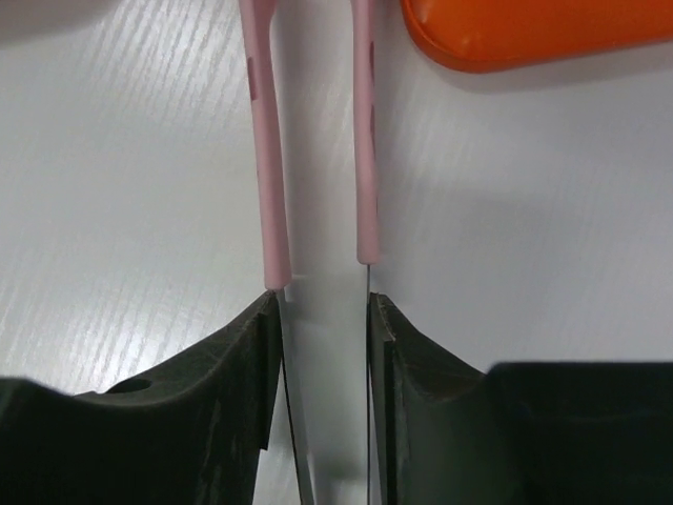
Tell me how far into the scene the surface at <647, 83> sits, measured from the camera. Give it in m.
Close to 0.153 meters.
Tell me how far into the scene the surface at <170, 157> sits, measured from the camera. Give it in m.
Close to 0.157 meters.
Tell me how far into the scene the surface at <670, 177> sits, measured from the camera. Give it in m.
Close to 0.152 meters.
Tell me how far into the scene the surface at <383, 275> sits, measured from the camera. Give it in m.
Close to 0.155 meters.
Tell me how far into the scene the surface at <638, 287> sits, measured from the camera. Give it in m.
Close to 0.152 meters.
